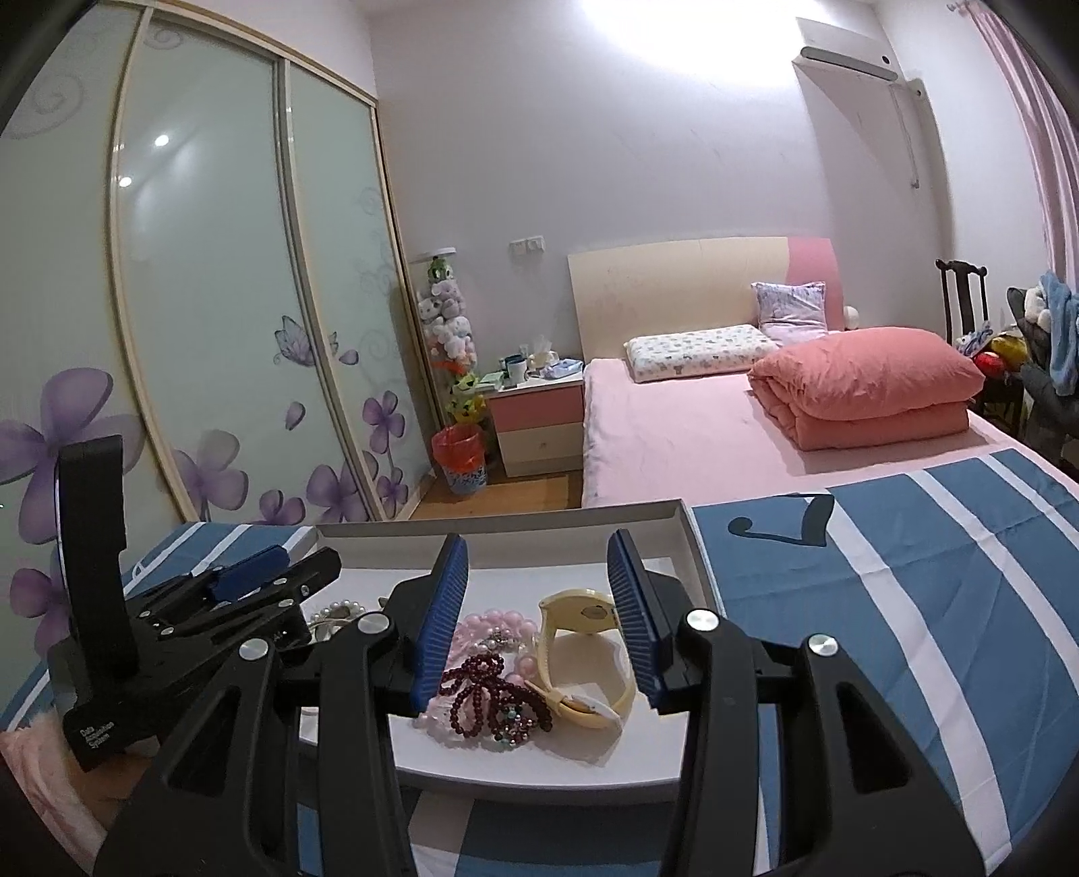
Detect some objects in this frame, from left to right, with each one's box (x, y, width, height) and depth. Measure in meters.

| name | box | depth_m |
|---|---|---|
| white tray | [303, 503, 412, 300] | 0.311 |
| pearl bracelet | [308, 600, 58, 42] | 0.257 |
| red trash bin | [431, 424, 55, 71] | 1.958 |
| dark red bead bracelet | [439, 654, 113, 93] | 0.174 |
| white nightstand | [487, 372, 97, 105] | 1.970 |
| cream wristwatch | [527, 589, 110, 140] | 0.217 |
| white patterned pillow | [625, 324, 154, 59] | 1.598 |
| white patterned pillow | [752, 282, 77, 64] | 1.726 |

